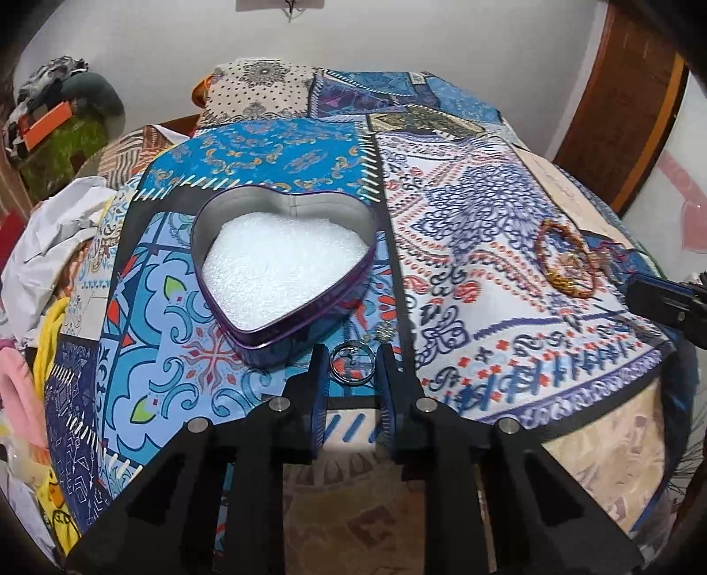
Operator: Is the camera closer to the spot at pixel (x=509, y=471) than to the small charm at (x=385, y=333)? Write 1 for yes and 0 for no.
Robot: 1
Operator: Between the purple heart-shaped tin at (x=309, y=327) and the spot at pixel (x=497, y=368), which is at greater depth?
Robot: the purple heart-shaped tin at (x=309, y=327)
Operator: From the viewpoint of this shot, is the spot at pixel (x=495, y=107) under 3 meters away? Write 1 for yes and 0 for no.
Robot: 1
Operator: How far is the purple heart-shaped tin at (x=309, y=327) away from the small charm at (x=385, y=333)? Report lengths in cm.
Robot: around 4.1 centimeters
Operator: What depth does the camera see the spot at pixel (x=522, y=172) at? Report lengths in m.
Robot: around 0.199 meters
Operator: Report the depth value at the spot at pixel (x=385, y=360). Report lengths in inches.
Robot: around 4.3 inches
